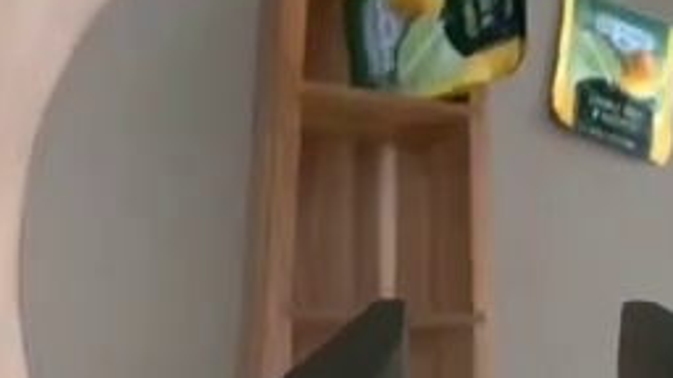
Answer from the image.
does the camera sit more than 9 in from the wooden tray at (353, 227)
Yes.

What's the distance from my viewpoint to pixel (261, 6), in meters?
0.355 m.

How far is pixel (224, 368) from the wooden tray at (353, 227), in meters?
0.071 m.

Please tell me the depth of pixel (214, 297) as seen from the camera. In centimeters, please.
31.6 cm.

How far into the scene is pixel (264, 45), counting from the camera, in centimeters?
33.7 cm.

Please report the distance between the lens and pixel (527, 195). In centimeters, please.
36.6 cm.

